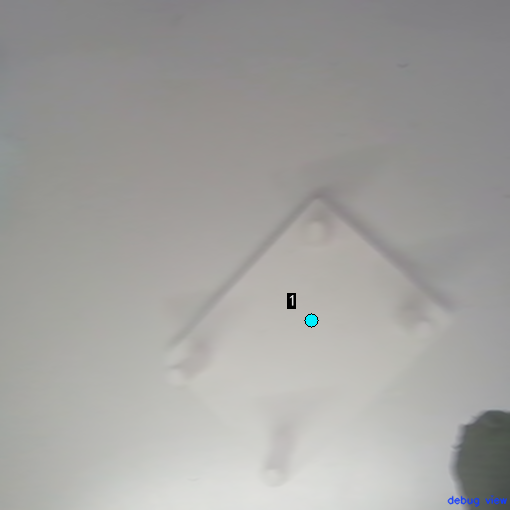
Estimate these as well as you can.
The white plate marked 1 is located 0.275 m from the end effector's fingertips.
